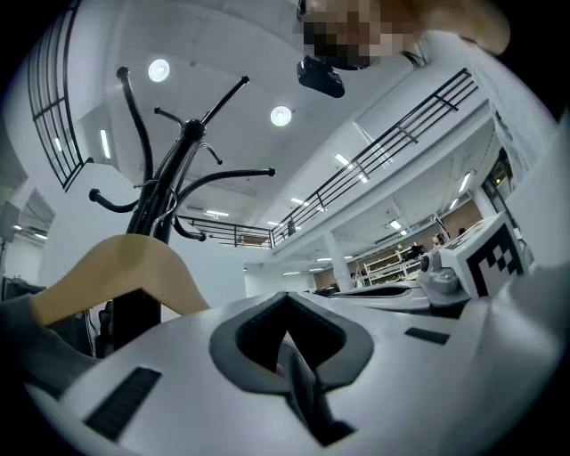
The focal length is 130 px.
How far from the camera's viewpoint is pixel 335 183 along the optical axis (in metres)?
3.568

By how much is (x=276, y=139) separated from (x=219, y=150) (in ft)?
6.444

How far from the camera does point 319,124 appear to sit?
3500 mm

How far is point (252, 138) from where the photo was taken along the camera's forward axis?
12.429 ft

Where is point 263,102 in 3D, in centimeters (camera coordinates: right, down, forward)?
(-58.9, -346.0, 290.6)

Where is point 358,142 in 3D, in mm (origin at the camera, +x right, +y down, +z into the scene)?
(2542, -2912, 3830)

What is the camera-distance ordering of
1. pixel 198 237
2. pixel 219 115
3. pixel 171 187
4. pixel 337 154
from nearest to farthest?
pixel 171 187, pixel 198 237, pixel 219 115, pixel 337 154

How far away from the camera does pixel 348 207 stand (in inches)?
112.23

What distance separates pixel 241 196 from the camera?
5.732m

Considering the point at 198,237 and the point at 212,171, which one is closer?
the point at 198,237

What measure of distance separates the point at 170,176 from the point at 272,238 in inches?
208.87

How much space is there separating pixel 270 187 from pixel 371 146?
395.6 cm

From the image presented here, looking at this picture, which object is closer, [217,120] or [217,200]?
[217,120]

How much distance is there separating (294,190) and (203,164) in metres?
3.592

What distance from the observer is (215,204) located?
5.819 m

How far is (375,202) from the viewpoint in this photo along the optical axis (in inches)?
94.28

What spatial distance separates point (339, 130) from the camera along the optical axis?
3587 mm

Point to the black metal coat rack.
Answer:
[182, 147]
